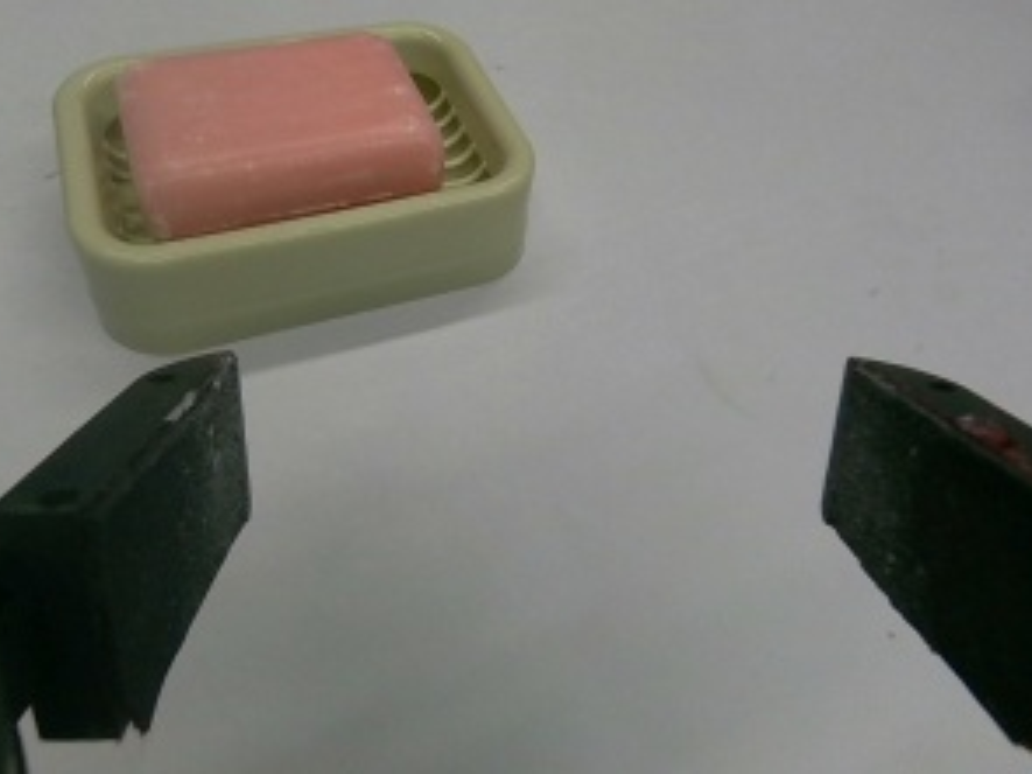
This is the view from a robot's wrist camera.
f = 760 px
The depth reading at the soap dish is 185 millimeters.
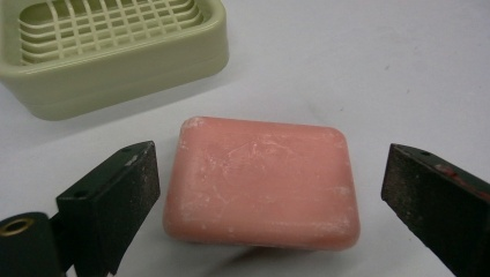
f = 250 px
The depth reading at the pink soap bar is 99 millimeters.
